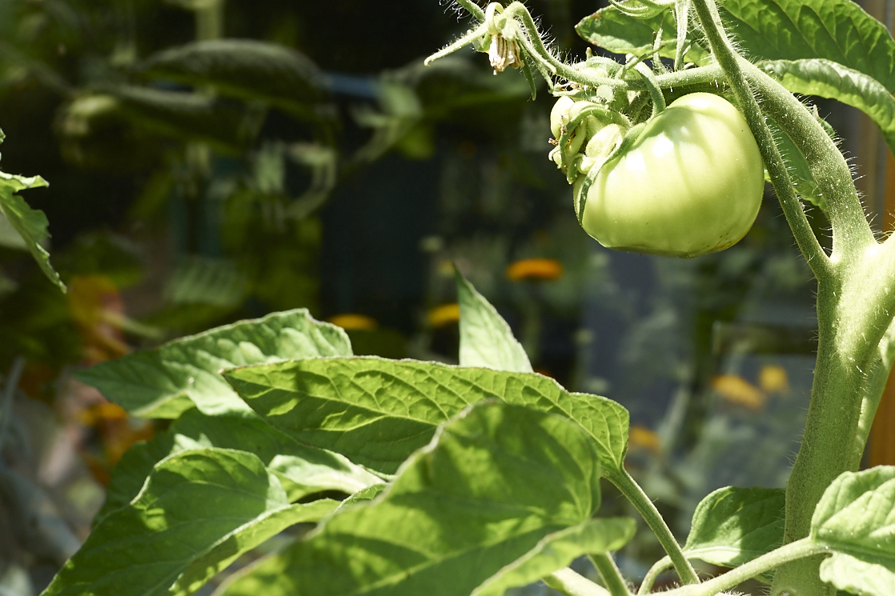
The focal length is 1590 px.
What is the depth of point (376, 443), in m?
0.324
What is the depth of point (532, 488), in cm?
29.6
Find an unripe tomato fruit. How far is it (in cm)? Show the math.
Location: (680, 183)
Endpoints: (595, 240), (752, 134)
Apparent size = √((752 − 595)² + (240 − 134)²) = 189 px
Actual size ≈ 4.0 cm
Distance = focal length × actual size / apparent size = 1590 × 4.0 / 189 = 33.7 cm
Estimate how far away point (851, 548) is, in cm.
31.0
